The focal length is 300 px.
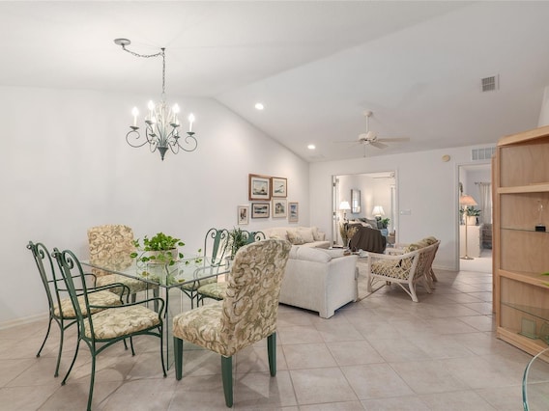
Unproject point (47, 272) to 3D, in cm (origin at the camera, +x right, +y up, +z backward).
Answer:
(-278, -82, -367)

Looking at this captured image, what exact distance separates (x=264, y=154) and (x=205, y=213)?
213 centimetres

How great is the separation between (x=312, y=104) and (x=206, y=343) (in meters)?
4.51

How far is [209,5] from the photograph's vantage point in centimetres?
244

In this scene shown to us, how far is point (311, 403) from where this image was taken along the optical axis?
6.60 ft

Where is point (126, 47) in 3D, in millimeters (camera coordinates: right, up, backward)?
(-1497, 1594, -3004)

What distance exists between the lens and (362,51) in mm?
3818

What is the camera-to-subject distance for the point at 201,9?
2487 mm

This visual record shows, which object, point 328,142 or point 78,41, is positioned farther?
point 328,142

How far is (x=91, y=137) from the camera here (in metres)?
3.99

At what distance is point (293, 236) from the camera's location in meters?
6.61

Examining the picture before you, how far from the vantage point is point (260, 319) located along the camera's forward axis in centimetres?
209

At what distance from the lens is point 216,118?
18.6ft

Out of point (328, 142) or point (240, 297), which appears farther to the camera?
point (328, 142)

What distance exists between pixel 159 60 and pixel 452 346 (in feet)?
14.2

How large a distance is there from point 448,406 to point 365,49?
3.81 meters

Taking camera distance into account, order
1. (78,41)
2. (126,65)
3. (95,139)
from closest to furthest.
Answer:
(78,41), (126,65), (95,139)

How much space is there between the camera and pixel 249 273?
1.80 m

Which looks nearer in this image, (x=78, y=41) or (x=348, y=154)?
(x=78, y=41)

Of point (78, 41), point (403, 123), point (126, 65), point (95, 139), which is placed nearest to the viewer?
point (78, 41)

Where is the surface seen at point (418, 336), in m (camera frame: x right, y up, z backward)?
(1.50, -1.36, -3.05)

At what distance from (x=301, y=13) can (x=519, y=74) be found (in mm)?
3034

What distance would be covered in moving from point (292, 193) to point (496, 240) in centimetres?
501
